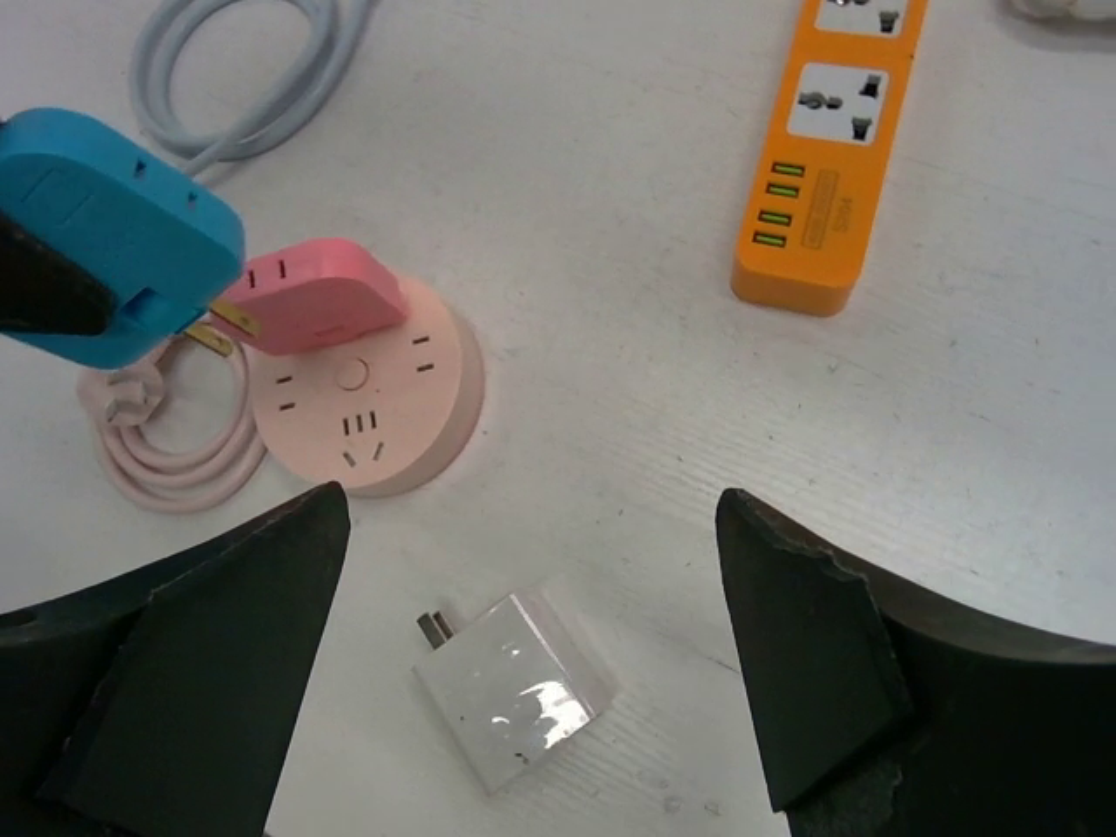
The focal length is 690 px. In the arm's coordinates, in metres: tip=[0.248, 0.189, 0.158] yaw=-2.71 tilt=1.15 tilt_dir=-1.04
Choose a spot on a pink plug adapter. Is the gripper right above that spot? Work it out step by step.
Pink plug adapter: pixel (316, 295)
Spot straight below the gripper: (619, 552)
Error right in the image ≈ -0.100 m
Error up in the image ≈ 0.089 m
Image right, in the arm's axes = (cos(yaw), sin(yaw)) = (cos(-2.71), sin(-2.71)) = (-0.908, -0.418)
Image up, in the arm's axes = (-sin(yaw), cos(yaw)) = (0.418, -0.908)
Move = error right × image right + error up × image up = -0.100 × (-0.908, -0.418) + 0.089 × (0.418, -0.908) = (0.128, -0.039) m
Target = tip + move = (0.248, 0.189) + (0.128, -0.039) = (0.376, 0.150) m
Length of the move = √(0.128² + (-0.039)²) = 0.134 m
Lined up (within 0.02 m)? 0.134 ≥ 0.02, so no
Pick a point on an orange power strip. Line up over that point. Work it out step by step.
Orange power strip: pixel (830, 135)
Spot straight below the gripper: (619, 552)
Error right in the image ≈ 0.093 m
Error up in the image ≈ 0.161 m
Image right, in the arm's axes = (cos(yaw), sin(yaw)) = (cos(-2.71), sin(-2.71)) = (-0.908, -0.418)
Image up, in the arm's axes = (-sin(yaw), cos(yaw)) = (0.418, -0.908)
Move = error right × image right + error up × image up = 0.093 × (-0.908, -0.418) + 0.161 × (0.418, -0.908) = (-0.017, -0.185) m
Target = tip + move = (0.248, 0.189) + (-0.017, -0.185) = (0.231, 0.004) m
Length of the move = √((-0.017)² + (-0.185)²) = 0.186 m
Lined up to begin with (within 0.02 m)? 0.186 ≥ 0.02, so no
